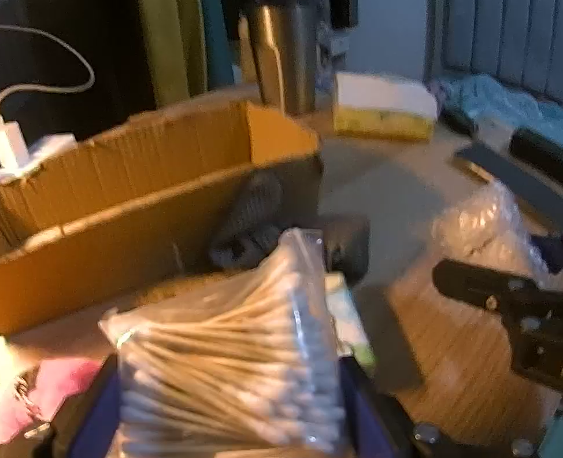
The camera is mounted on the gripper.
Which is closest to the camera between point x=48, y=140 and point x=110, y=32? Answer in JSON.
=> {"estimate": "point x=48, y=140"}
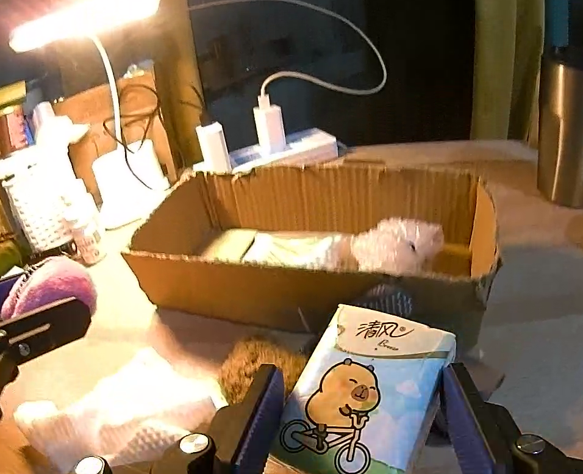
Which is closest to the camera between point x=386, y=268 and point x=400, y=78? Answer in JSON.
=> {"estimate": "point x=386, y=268"}
